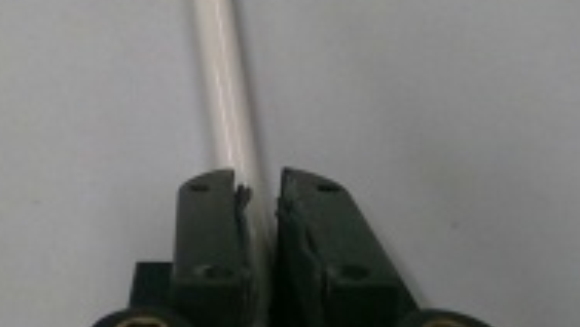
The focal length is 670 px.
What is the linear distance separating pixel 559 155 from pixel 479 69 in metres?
0.020

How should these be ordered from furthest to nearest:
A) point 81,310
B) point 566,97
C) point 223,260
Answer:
point 566,97
point 81,310
point 223,260

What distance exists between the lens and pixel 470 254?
0.372ft

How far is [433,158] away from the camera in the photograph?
11.9 centimetres

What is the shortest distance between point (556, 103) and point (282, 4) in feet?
0.168

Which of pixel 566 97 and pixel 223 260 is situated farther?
pixel 566 97

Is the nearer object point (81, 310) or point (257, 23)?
point (81, 310)

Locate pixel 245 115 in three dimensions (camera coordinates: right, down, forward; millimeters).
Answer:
(-8, -8, 119)

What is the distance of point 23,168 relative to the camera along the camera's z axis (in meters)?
0.112

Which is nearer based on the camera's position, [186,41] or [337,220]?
[337,220]

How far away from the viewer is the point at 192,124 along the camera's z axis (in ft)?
0.386

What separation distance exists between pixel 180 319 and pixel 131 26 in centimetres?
7.2

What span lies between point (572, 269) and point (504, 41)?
42 millimetres

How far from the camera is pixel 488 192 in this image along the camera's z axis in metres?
0.117

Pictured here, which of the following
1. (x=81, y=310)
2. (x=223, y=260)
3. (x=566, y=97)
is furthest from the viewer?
(x=566, y=97)

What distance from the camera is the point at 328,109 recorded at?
12.1 centimetres

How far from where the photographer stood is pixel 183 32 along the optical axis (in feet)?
0.407

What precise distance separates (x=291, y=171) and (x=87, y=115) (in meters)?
0.040

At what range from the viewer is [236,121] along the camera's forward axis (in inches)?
4.61

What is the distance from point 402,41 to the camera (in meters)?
0.127

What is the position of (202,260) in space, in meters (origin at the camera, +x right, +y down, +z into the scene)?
(-0.010, 0.011, 0.073)

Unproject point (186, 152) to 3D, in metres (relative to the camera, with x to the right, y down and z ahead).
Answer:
(-0.018, -0.002, 0.115)
